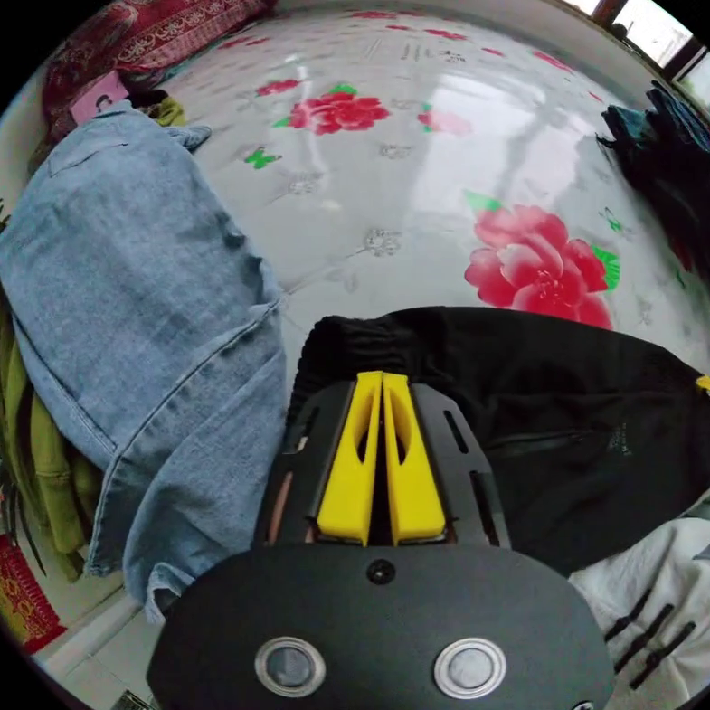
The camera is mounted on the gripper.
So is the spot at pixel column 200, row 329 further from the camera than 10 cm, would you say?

Yes.

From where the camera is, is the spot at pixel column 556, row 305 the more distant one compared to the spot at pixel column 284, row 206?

No.

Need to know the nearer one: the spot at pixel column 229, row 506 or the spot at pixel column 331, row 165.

The spot at pixel column 229, row 506.

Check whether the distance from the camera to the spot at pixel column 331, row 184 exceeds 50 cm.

No.

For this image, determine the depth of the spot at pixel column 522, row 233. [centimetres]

25.0 cm.

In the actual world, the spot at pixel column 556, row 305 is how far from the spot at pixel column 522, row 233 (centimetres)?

9.8 cm.

